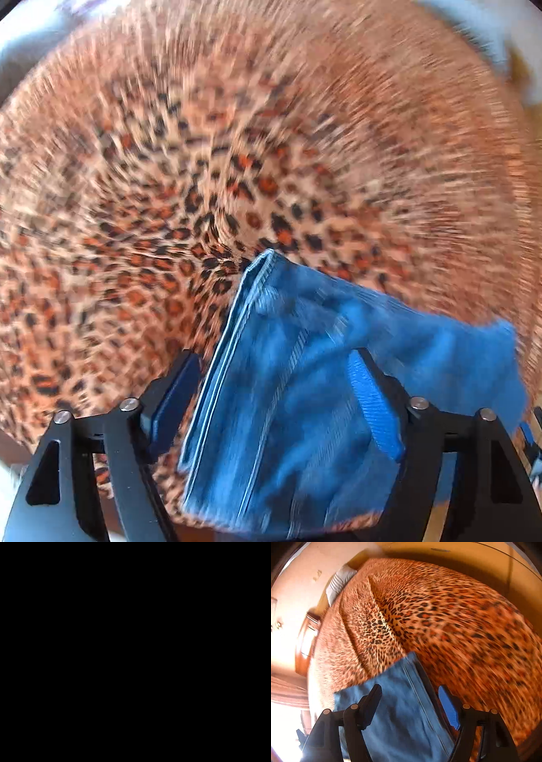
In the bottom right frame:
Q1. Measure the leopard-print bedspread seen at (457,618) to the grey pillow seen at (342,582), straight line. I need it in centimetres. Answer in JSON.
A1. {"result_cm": 116.5}

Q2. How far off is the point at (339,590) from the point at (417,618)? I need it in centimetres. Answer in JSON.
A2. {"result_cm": 110.1}

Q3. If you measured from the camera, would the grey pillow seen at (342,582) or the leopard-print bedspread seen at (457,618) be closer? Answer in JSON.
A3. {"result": "leopard-print bedspread"}

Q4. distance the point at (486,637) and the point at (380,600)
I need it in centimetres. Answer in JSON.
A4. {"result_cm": 30.3}

